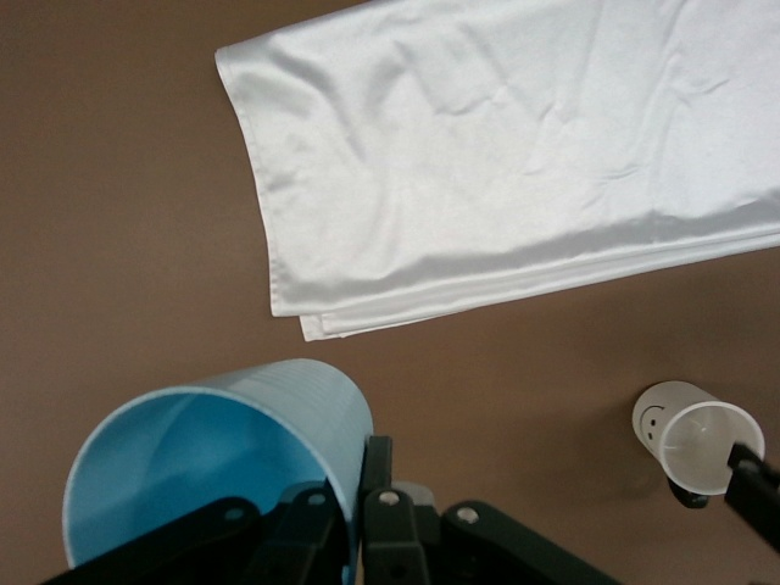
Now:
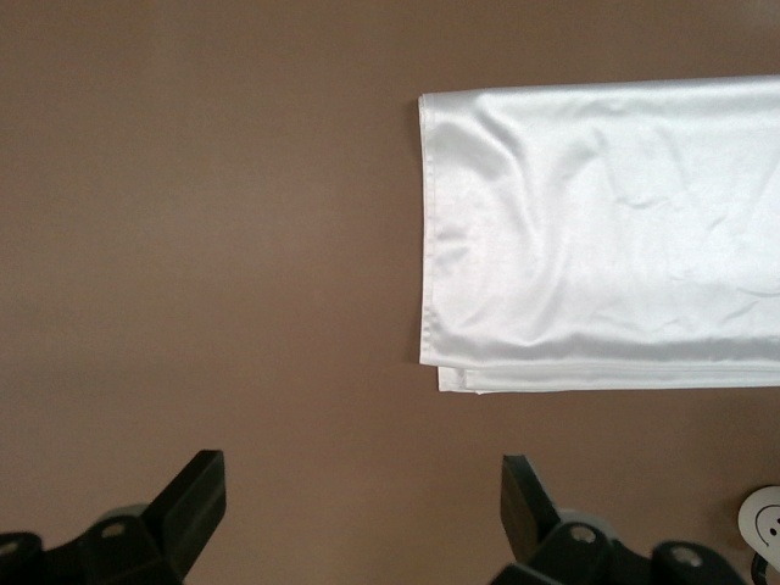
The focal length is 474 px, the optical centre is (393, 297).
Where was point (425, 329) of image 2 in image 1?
[273, 282]
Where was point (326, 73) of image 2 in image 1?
[132, 52]
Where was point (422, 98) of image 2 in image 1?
[216, 54]
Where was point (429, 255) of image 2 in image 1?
[265, 207]
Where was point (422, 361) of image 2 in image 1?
[275, 314]
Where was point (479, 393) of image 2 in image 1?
[343, 336]
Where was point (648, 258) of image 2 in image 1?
[483, 164]
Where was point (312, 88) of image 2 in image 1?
[123, 69]
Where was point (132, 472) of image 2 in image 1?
[48, 470]
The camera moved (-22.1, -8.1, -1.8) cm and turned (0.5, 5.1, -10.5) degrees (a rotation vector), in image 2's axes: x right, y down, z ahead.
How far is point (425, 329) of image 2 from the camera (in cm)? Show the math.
Match in image 1: (273, 282)
Lens distortion: small
Corrected for the turn = (273, 282) rotated by (-0.5, -5.1, 10.5) degrees = (232, 260)
Disparity in x = 232 − 425 = -193 px
Pixels from centre = 232 − 393 = -161 px
Depth = (focal length × move right − pixels from centre × move ahead) ÷ disparity = (474 × (-22.1) − (-161) × (-1.8)) ÷ (-193) = (-10475.4 − 289.8) ÷ (-193) = -10765.2 ÷ (-193) = 55.8 cm
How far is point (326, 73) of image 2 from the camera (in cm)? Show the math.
Match in image 1: (132, 52)
Lens distortion: small
Corrected for the turn = (132, 52) rotated by (-0.5, -5.1, 10.5) degrees = (128, -4)
Disparity in x = 128 − 326 = -198 px
Pixels from centre = 128 − 393 = -265 px
Depth = (focal length × move right − pixels from centre × move ahead) ÷ disparity = (474 × (-22.1) − (-265) × (-1.8)) ÷ (-198) = (-10475.4 − 477) ÷ (-198) = -10952.4 ÷ (-198) = 55.3 cm
